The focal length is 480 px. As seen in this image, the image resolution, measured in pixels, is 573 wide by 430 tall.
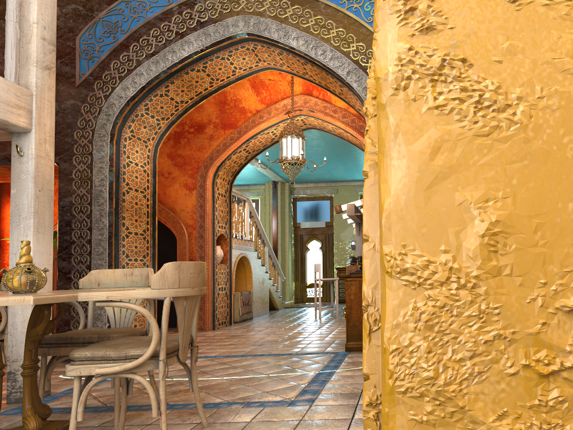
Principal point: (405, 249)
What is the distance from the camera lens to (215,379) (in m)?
4.96

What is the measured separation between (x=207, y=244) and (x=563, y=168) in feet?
32.5

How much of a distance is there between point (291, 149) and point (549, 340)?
8531 mm

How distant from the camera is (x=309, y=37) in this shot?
21.2ft

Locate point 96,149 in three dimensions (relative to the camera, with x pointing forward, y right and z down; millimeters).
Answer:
(6444, -4146, -1351)

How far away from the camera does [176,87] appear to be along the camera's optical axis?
6978 mm

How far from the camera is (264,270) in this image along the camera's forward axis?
13.3 meters

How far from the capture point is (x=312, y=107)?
31.7 feet

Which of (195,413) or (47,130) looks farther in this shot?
(47,130)

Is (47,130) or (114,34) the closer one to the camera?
(47,130)

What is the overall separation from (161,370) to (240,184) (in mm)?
15615

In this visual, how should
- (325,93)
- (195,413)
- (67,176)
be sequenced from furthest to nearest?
1. (325,93)
2. (67,176)
3. (195,413)

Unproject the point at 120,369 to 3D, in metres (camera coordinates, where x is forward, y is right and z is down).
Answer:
(2.73, -1.60, 0.69)

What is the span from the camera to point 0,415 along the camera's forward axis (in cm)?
389

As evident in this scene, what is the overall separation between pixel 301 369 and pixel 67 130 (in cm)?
479

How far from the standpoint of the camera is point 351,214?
10.5 meters

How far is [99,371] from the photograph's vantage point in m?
2.71

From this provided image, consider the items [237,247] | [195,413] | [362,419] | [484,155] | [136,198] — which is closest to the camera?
[484,155]

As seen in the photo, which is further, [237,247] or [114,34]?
[237,247]

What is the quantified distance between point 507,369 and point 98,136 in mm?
7455

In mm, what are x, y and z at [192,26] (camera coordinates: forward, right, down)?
(6597, -2941, -3079)

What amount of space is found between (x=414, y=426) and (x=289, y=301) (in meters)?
15.9

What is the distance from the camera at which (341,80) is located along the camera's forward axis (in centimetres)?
658
